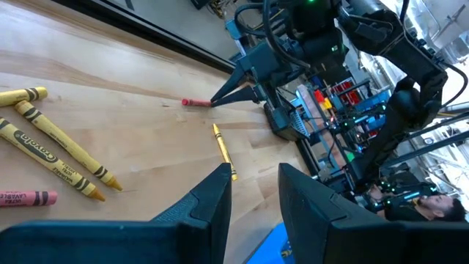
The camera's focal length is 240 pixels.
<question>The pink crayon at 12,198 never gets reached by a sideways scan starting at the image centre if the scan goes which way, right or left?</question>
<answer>right</answer>
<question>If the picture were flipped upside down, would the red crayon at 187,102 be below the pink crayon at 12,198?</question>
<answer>yes</answer>
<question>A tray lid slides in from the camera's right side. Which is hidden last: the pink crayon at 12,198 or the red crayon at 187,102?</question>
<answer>the pink crayon</answer>
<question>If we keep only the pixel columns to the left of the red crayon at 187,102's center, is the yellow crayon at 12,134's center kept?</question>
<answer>yes</answer>
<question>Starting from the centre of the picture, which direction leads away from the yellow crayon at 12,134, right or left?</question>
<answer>right</answer>
